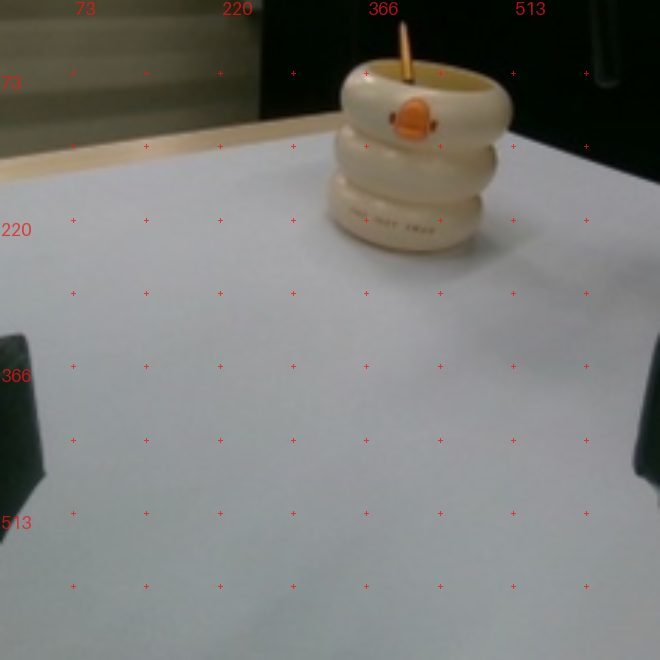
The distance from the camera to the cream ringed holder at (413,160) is 35.6 cm.
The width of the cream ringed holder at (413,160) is 9.5 cm.
